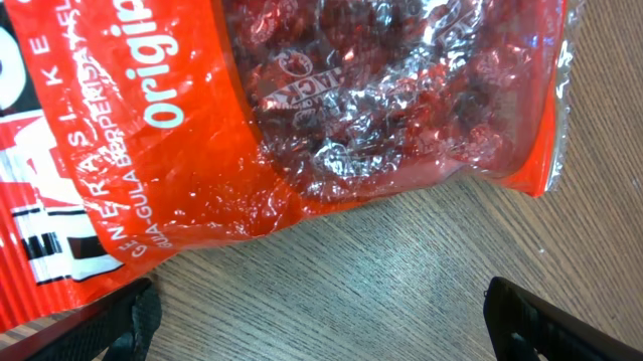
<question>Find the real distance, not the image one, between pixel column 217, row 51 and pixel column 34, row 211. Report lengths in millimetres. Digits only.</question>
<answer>48</answer>
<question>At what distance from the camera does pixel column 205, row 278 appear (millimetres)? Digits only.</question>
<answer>105</answer>
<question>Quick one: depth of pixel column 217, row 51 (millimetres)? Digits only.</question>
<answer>60</answer>
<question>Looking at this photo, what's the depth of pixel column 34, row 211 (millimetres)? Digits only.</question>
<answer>64</answer>
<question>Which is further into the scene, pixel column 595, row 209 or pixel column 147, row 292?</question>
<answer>pixel column 595, row 209</answer>
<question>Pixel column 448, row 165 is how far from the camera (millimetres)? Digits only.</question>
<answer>79</answer>
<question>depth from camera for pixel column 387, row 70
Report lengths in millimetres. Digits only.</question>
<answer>71</answer>
